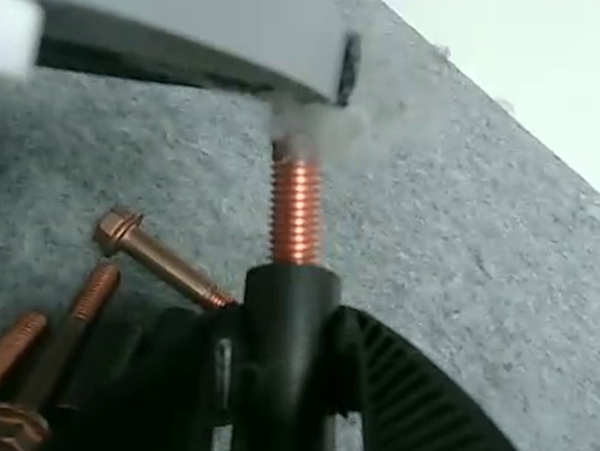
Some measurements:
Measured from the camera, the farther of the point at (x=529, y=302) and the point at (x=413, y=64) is the point at (x=413, y=64).
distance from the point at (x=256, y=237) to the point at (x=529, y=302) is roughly 149 mm
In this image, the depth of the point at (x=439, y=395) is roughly 99 mm.
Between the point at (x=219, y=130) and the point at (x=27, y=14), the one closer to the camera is the point at (x=27, y=14).
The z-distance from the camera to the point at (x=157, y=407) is 92 mm.
